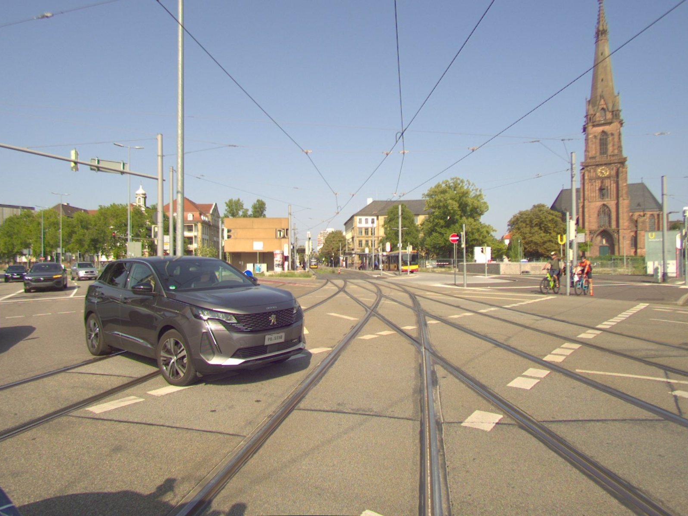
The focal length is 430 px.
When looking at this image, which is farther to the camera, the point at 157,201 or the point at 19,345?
the point at 157,201

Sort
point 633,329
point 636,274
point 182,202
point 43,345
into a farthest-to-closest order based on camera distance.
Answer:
point 636,274 → point 182,202 → point 633,329 → point 43,345

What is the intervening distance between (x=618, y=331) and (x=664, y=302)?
8.38 meters

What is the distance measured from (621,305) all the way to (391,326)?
31.2 ft

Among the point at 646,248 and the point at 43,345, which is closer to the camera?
the point at 43,345

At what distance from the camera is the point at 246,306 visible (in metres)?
5.48

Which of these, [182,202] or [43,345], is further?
[182,202]

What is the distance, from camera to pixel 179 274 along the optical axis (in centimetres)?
702

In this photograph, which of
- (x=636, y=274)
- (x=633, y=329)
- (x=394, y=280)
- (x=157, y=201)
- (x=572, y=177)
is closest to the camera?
(x=633, y=329)

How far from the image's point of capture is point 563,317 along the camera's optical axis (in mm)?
12049

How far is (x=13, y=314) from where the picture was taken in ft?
46.5

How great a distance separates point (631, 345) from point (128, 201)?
131 ft

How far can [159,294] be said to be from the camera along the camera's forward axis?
5430 mm

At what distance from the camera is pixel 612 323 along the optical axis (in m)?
10.8

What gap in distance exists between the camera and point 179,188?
1240 cm

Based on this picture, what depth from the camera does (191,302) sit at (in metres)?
5.16

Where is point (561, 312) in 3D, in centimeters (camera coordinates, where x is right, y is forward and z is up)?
(644, 1333, -157)

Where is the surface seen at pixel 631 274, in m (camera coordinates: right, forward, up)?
(33.45, 52.94, -1.85)

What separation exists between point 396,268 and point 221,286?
53.6 m

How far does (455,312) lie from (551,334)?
4054 millimetres

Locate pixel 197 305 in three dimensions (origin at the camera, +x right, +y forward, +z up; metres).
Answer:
(-1.79, 5.11, -0.56)

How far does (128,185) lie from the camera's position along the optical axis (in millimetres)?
38300

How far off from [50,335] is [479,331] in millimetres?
9630
